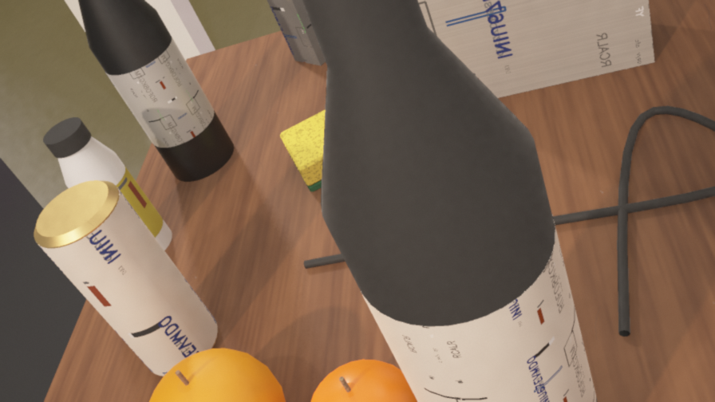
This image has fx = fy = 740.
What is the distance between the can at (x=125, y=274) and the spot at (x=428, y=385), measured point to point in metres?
Close to 0.216 m.
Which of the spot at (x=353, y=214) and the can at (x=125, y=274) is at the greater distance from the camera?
The more distant is the can at (x=125, y=274).
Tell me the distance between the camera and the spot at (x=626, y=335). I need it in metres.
About 0.395 m from the camera.
